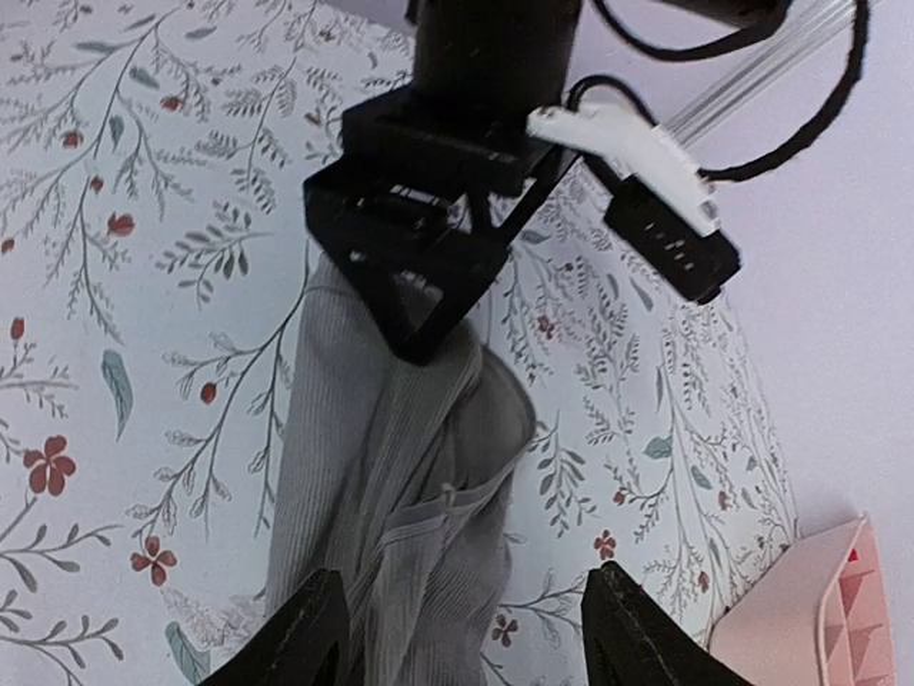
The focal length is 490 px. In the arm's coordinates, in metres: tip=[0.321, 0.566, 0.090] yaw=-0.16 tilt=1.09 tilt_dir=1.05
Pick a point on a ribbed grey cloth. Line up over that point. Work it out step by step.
Ribbed grey cloth: at (402, 453)
Where the gripper would land: (335, 590)
Error right in the image ≈ 0.023 m
Error up in the image ≈ 0.054 m
Image right, in the arm's axes = (cos(yaw), sin(yaw)) = (cos(-0.16), sin(-0.16)) = (0.987, -0.159)
Image up, in the arm's axes = (-sin(yaw), cos(yaw)) = (0.159, 0.987)
Move = error right × image right + error up × image up = 0.023 × (0.987, -0.159) + 0.054 × (0.159, 0.987) = (0.031, 0.050) m
New position = tip + move = (0.321, 0.566) + (0.031, 0.050) = (0.352, 0.616) m
Length of the move = √(0.031² + 0.050²) = 0.059 m
Lined up before the move (within 0.02 m)? 0.059 ≥ 0.02, so no
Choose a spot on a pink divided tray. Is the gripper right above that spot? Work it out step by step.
Pink divided tray: at (810, 628)
Where the gripper would land: (335, 590)
Error right in the image ≈ 0.234 m
Error up in the image ≈ -0.047 m
Image right, in the arm's axes = (cos(yaw), sin(yaw)) = (cos(-0.16), sin(-0.16)) = (0.987, -0.159)
Image up, in the arm's axes = (-sin(yaw), cos(yaw)) = (0.159, 0.987)
Move = error right × image right + error up × image up = 0.234 × (0.987, -0.159) + (-0.047) × (0.159, 0.987) = (0.223, -0.084) m
New position = tip + move = (0.321, 0.566) + (0.223, -0.084) = (0.544, 0.482) m
Length of the move = √(0.223² + (-0.084)²) = 0.238 m
Lined up (within 0.02 m)? 0.238 ≥ 0.02, so no
